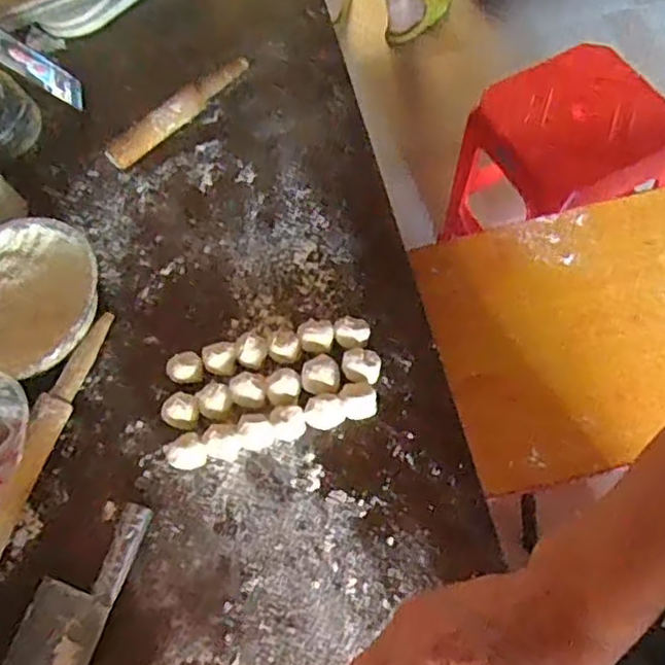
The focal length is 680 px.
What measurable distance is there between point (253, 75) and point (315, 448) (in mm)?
596

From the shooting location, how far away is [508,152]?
1308 mm

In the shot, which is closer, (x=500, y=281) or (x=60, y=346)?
(x=60, y=346)

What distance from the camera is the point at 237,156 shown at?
37.85 inches

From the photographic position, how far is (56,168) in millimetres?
980

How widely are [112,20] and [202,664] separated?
100.8 centimetres

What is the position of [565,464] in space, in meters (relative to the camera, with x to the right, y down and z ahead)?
(0.307, 0.174, 0.897)

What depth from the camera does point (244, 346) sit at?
795 mm

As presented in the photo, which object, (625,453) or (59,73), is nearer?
(625,453)

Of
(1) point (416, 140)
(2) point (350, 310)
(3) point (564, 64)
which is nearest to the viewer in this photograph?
(2) point (350, 310)

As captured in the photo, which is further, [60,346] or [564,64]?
[564,64]

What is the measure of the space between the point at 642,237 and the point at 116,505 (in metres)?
0.827

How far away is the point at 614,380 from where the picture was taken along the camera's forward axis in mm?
934

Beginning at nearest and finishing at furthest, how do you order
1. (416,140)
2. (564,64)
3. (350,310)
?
(350,310), (564,64), (416,140)

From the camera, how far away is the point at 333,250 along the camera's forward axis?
0.875m

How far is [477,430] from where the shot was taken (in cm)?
91.7

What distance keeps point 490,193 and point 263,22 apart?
22.73 inches

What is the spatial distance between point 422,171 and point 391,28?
44.6 centimetres

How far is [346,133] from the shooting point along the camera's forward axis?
966 mm

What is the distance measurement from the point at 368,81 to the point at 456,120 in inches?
12.15

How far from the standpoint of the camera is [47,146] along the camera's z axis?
40.24 inches

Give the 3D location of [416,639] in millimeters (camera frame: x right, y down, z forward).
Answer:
(35, 130, 289)

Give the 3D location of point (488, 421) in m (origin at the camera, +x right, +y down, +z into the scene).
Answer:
(0.210, 0.120, 0.919)
